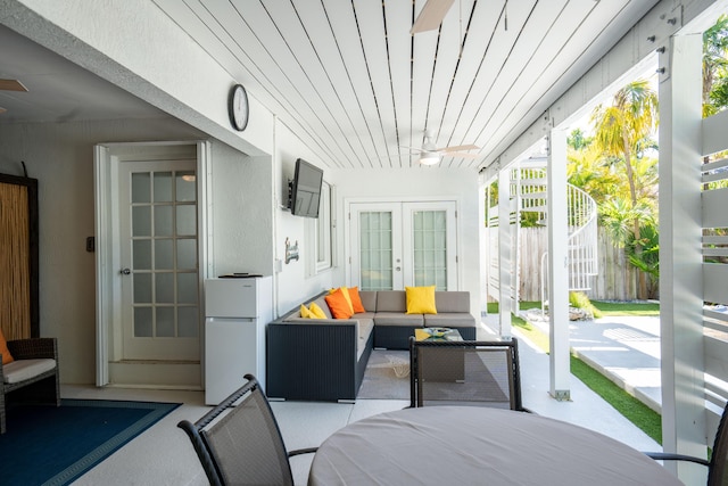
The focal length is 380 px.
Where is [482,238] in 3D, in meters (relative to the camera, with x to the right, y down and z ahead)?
(2.38, -0.09, 7.54)

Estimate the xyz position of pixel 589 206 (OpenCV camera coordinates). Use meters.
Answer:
(3.88, -0.63, 6.48)

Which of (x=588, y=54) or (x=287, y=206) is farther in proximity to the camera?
(x=287, y=206)

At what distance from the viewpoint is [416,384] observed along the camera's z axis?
1785 mm

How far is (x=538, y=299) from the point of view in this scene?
9.03 m

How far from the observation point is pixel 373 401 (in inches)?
135

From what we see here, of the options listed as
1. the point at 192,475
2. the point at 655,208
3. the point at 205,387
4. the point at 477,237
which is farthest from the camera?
the point at 655,208

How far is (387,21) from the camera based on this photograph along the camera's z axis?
7.00 feet

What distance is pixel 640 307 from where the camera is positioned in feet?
25.6

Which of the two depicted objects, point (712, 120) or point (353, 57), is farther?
point (353, 57)

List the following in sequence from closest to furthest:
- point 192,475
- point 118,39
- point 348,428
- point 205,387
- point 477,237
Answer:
1. point 348,428
2. point 118,39
3. point 192,475
4. point 205,387
5. point 477,237

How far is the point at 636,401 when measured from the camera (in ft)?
10.9

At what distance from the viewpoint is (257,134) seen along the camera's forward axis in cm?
338

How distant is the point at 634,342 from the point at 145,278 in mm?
6062

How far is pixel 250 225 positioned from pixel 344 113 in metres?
1.44

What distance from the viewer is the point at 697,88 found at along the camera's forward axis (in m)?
1.82

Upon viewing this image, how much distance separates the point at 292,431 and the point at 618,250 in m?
8.95

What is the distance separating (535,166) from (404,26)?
500 centimetres

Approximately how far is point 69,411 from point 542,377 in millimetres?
4423

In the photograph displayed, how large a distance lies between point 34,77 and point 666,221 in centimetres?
424

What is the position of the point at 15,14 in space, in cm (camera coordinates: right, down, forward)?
(-125, -82, 135)

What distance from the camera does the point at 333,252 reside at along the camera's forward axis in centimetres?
671

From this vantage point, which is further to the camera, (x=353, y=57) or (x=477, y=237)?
(x=477, y=237)
